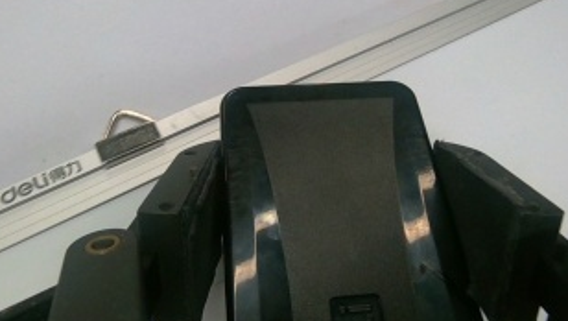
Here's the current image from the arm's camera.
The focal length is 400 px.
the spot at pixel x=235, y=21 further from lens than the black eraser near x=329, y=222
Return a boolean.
True

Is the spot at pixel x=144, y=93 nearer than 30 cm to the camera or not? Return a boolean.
True

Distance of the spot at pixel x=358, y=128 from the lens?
0.094 m

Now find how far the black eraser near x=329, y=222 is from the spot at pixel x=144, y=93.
0.094 m

